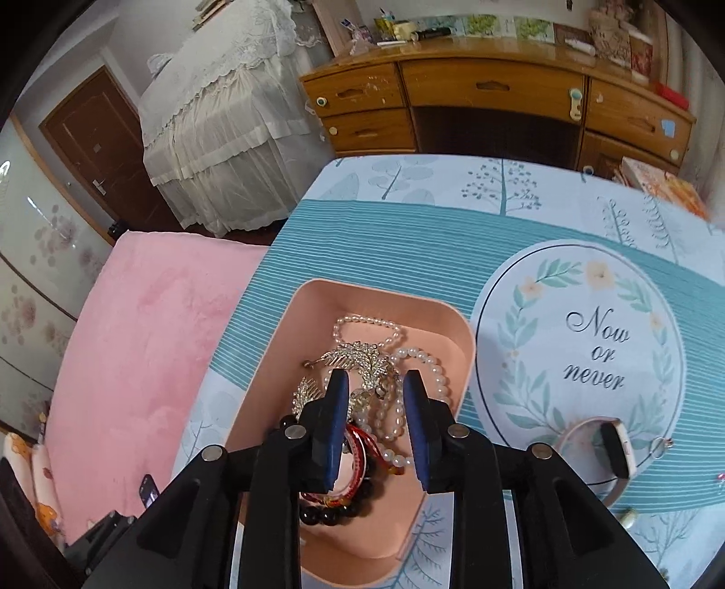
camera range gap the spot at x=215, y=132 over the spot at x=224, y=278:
13.2 in
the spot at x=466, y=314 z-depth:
7.5 in
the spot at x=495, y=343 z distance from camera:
6.8 in
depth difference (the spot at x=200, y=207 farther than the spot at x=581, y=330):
43.1 in
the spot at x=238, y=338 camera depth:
8.8 in
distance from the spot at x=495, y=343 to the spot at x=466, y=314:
1.2 in
